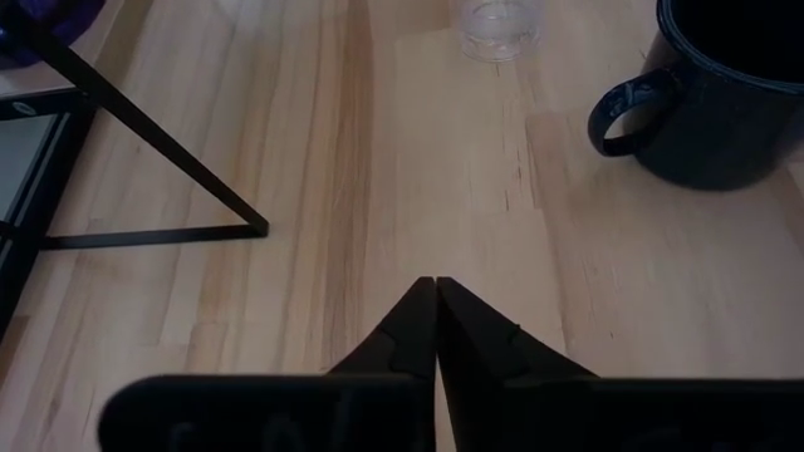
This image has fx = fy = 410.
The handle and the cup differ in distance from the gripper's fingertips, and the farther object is the cup.
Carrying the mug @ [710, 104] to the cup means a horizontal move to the left in the frame.
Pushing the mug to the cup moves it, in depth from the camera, farther
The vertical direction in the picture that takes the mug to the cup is up.
